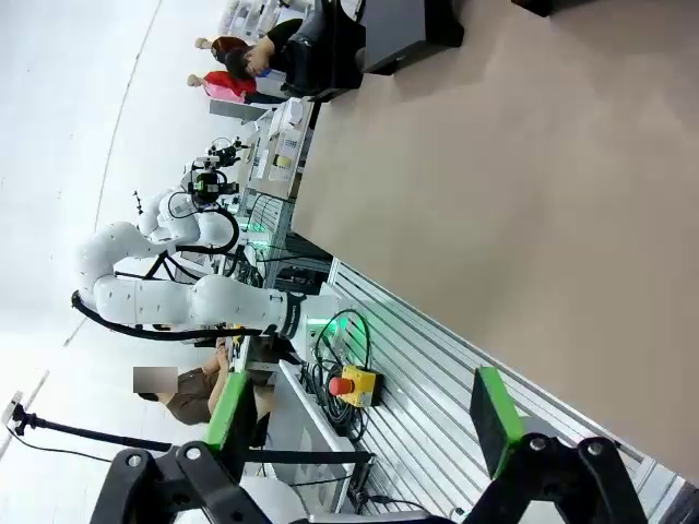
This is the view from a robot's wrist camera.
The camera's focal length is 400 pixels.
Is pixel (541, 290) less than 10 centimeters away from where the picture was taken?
No
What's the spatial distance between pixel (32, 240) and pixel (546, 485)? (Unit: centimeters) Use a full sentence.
A string stretched from pixel (32, 240) to pixel (546, 485) would measure 575.4 centimeters.
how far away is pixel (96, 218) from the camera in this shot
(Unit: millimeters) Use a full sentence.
In this image, the depth of pixel (96, 218) is roughly 4333 millimeters.
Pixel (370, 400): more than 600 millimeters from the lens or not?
Yes
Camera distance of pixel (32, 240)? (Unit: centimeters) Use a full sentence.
Measured from the camera, pixel (32, 240) is 398.7 centimeters away.
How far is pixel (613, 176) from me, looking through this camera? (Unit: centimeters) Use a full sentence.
The z-distance from the camera to pixel (613, 176) is 27.6 centimeters.
